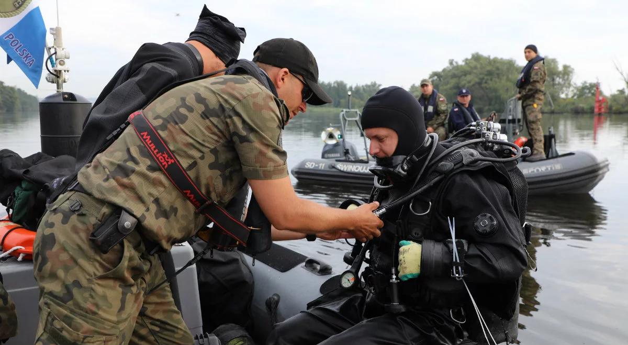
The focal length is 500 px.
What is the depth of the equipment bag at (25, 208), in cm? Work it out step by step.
Opposite edges: (35, 184), (17, 224)
Actual span ≈ 23.8 cm
Span in the image = √((35 - 17)² + (224 - 184)²) = 44 px
Depth = focal length · actual span / span in the image = 500 · 23.8 / 44 = 270.5 cm
